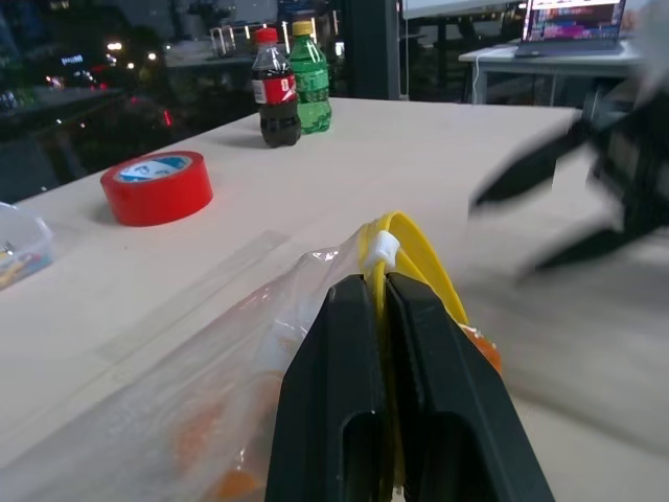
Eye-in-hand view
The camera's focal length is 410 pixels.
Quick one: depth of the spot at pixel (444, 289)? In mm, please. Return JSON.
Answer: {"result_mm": 162}
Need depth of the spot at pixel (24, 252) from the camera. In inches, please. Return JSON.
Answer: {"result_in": 14.1}
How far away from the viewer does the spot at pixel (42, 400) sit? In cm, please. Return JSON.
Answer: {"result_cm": 23.7}
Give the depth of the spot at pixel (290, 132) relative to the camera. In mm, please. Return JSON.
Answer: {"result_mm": 603}
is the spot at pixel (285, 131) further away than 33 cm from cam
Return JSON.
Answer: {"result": true}
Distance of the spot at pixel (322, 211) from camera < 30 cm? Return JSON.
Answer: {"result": false}
